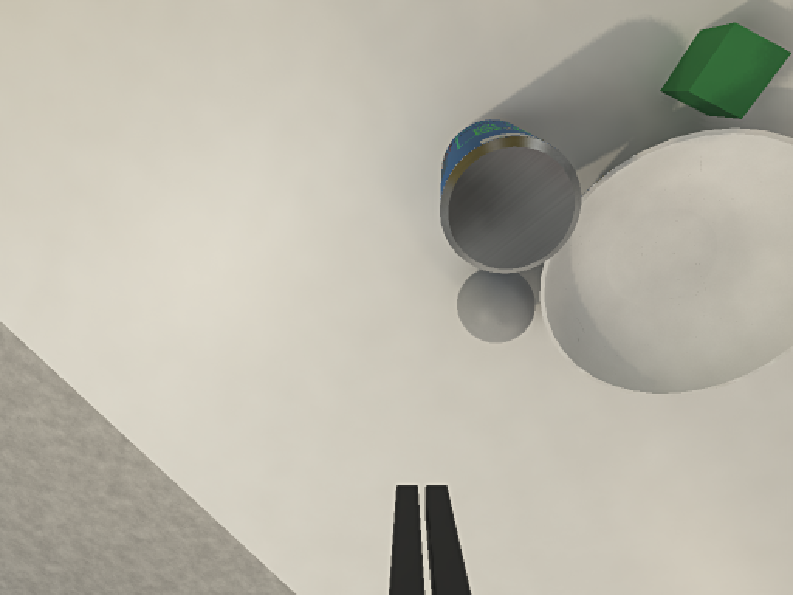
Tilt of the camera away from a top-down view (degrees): 26 deg
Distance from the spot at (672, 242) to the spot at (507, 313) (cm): 13.8 centimeters
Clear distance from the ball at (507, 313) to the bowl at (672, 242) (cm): 0.5 centimeters
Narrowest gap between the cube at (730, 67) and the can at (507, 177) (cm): 8.4 centimeters
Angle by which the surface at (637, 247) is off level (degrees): 0 deg
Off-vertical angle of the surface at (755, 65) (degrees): 90 deg
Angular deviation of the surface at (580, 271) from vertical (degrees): 63 deg
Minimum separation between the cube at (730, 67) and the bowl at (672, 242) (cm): 0.7 centimeters
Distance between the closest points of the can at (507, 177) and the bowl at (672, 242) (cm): 1.9 centimeters
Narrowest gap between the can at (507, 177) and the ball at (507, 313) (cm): 3.4 centimeters
